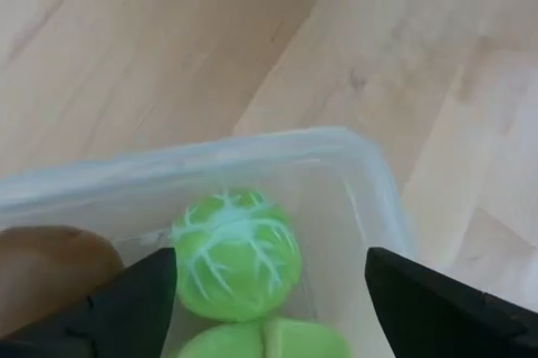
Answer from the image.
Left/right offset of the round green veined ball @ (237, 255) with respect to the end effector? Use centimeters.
1.2 centimeters left.
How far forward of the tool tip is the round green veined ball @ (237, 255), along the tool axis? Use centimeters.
Approx. 1.1 centimeters.
